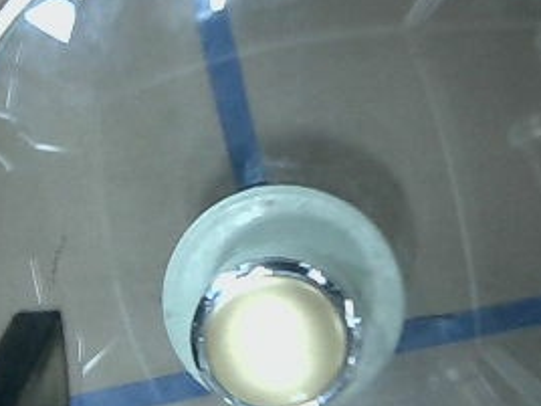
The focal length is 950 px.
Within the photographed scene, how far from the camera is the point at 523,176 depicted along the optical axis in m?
0.293

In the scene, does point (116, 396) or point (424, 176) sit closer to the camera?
point (424, 176)

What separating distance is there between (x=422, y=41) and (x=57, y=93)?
0.379 ft

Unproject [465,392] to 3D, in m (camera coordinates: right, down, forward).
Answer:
(0.063, 0.061, 0.315)

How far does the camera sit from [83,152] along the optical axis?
0.303m

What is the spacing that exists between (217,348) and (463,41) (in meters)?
0.118

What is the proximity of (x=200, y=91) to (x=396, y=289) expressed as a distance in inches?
3.37

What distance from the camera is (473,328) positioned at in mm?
308

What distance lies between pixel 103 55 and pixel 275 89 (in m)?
0.055

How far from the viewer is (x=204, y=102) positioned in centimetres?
29.5

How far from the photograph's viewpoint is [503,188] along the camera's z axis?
29.5 cm

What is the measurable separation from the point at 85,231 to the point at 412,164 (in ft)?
0.353

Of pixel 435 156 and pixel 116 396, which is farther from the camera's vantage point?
pixel 116 396

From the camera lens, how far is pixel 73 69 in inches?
11.63

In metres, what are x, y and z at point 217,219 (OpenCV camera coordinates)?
(-0.015, 0.004, 0.265)

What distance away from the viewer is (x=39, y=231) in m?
0.312

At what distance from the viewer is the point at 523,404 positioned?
31.4 centimetres

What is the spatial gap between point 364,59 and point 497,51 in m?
0.040

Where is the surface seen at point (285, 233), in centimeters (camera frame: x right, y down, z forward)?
(0.4, 0.8, 25.4)

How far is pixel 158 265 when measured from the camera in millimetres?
312
